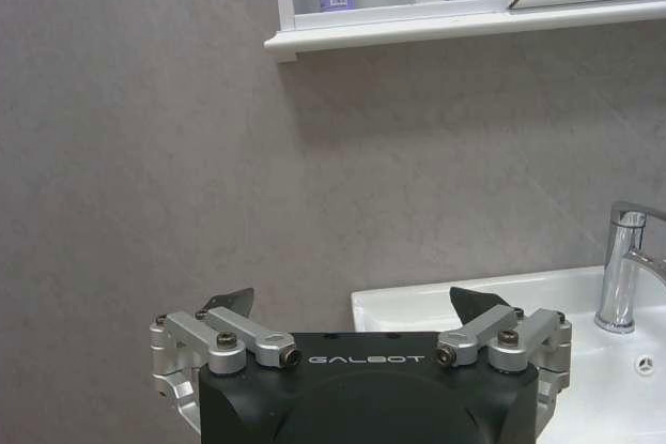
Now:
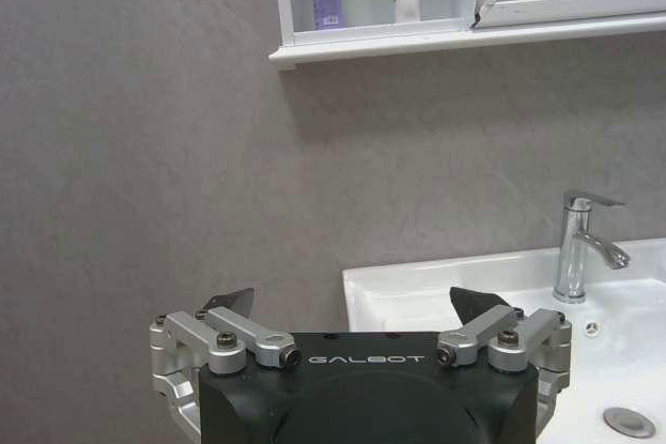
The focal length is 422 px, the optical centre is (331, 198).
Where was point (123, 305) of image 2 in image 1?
[100, 332]
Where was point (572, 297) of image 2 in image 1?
[619, 326]
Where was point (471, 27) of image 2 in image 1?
[509, 7]
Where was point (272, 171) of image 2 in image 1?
[269, 179]
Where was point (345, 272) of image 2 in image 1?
[354, 295]
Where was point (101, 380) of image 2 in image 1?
[75, 415]
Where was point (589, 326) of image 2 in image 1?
[643, 362]
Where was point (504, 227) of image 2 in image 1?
[536, 243]
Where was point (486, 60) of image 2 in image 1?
[520, 49]
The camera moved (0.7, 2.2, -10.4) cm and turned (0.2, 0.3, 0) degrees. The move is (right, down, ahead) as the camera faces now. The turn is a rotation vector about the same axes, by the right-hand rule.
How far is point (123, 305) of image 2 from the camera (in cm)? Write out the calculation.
Same point in image 1: (100, 332)
Lens distortion: small
Corrected for the turn = (100, 332) rotated by (-0.2, -0.3, 0) degrees = (97, 334)
Disparity in y = 334 − 305 = 29 px
Pixels from centre = 334 − 198 = 136 px
Depth = (focal length × move down − pixels from centre × move ahead) / disparity = (422 × 2.2 − 136 × (-10.4)) / 29 = (928.4 − (-1414.4)) / 29 = 2342.8 / 29 = 80.8 cm
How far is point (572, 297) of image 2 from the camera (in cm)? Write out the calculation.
Same point in image 1: (619, 326)
Lens distortion: small
Corrected for the turn = (619, 326) rotated by (-0.2, -0.3, 0) degrees = (616, 327)
Disparity in x = 616 − 572 = 44 px
Pixels from centre = 616 − 331 = 285 px
Depth = (focal length × move right − pixels from centre × move ahead) / disparity = (422 × 0.7 − 285 × (-10.4)) / 44 = (295.4 − (-2964)) / 44 = 3259.4 / 44 = 74.1 cm
